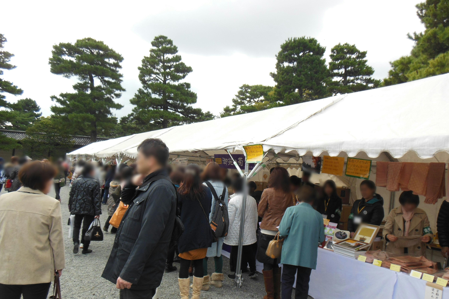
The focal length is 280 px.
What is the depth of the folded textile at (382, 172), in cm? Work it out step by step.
Opposite edges: (382, 161), (381, 186)
Physical size ≈ 38.0 cm
Size in pixels = √((382 - 381)² + (186 - 161)²) = 25 px
Depth = focal length · physical size / size in pixels = 280 · 38.0 / 25 = 425.6 cm
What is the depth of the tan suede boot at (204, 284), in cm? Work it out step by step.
Opposite edges: (190, 285), (210, 285)
Physical size ≈ 26.9 cm
Size in pixels = 210 - 190 = 20 px
Depth = focal length · physical size / size in pixels = 280 · 26.9 / 20 = 376.6 cm
